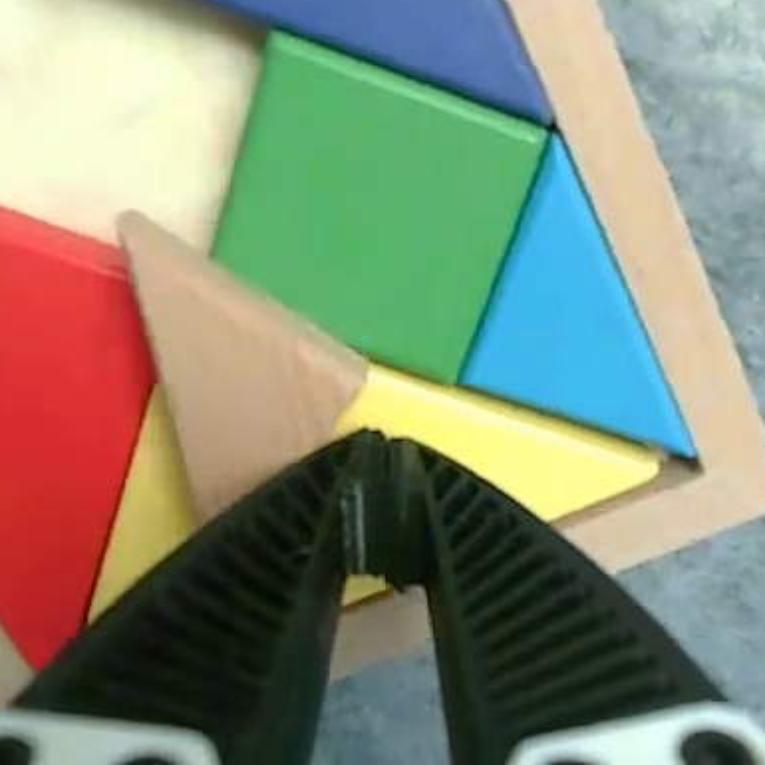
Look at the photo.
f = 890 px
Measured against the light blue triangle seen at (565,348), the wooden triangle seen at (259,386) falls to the left in the image.
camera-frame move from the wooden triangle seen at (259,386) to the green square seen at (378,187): 15 millimetres to the right, 24 millimetres up and 1 millimetre back
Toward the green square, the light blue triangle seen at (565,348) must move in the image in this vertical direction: up.
